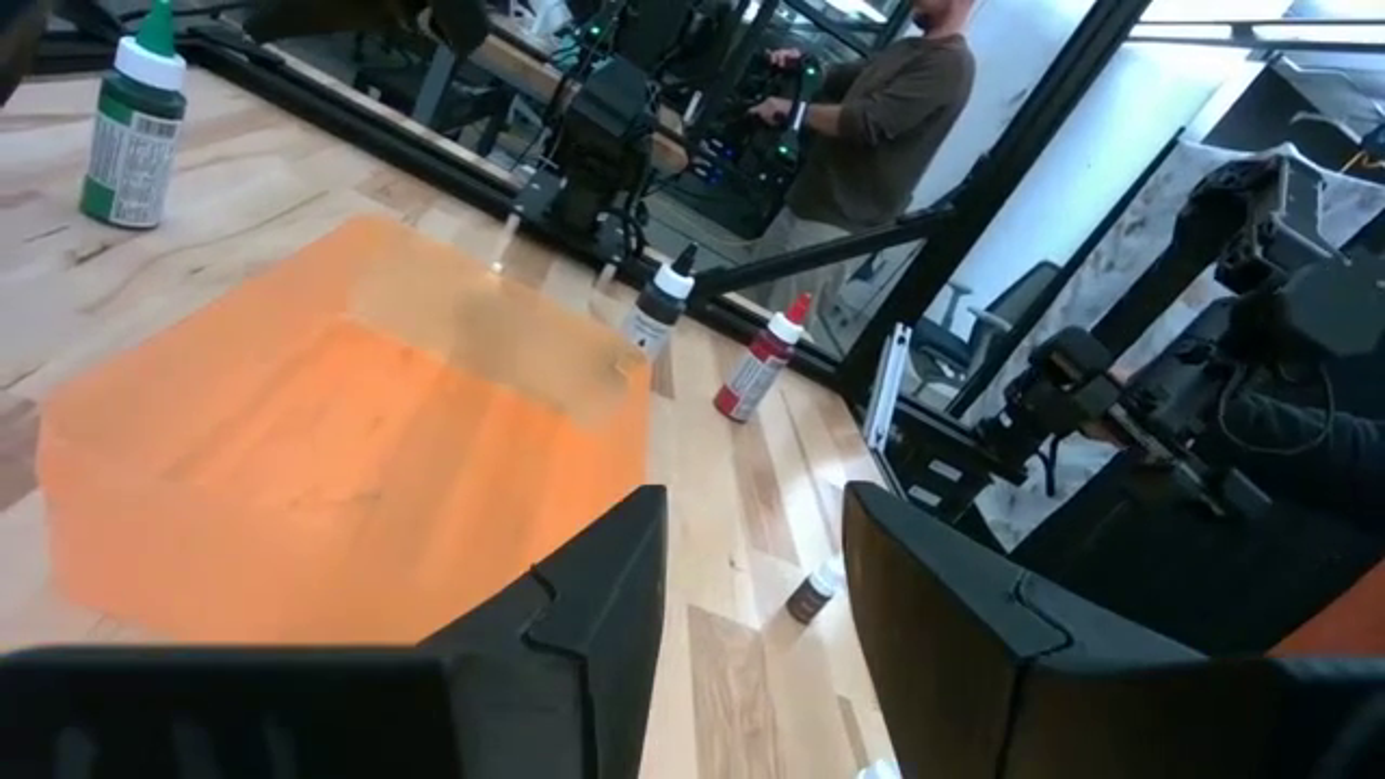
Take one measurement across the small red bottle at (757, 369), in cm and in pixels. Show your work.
True size ≈ 12.3 cm
Edges: (728, 414), (807, 295)
Apparent size = √((807 − 728)² + (414 − 295)²) = 143 px
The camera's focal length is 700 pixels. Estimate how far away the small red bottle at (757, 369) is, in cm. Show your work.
Distance from the camera = focal length × true size ÷ apparent size = 700 × 12.3 ÷ 143 = 60.2 cm
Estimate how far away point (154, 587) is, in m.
0.220
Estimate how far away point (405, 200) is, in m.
0.645
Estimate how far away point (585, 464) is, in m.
0.446
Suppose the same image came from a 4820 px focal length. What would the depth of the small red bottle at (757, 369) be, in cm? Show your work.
Distance from the camera = focal length × true size ÷ apparent size = 4820 × 12.3 ÷ 143 = 414.6 cm
